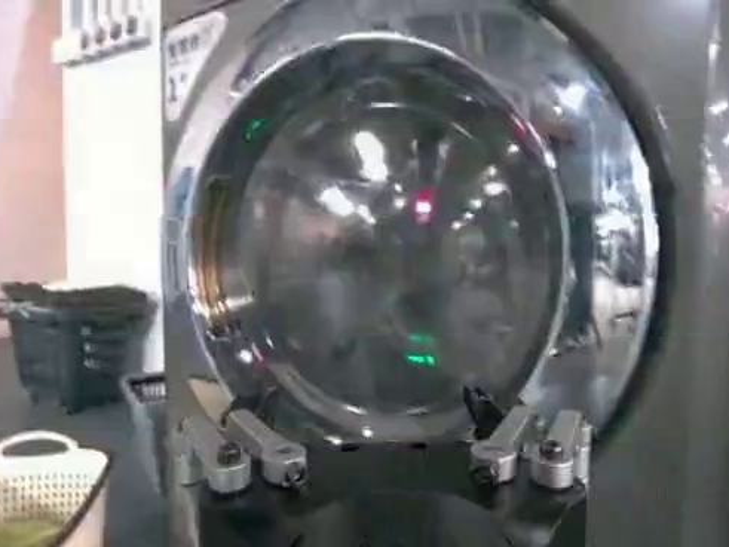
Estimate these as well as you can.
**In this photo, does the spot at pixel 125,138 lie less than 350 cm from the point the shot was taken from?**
yes

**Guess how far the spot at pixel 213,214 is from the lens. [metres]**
0.574 m or so.

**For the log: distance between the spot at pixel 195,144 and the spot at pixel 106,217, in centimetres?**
approx 168.4 cm

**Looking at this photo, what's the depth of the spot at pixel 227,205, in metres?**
About 0.580 m from the camera.

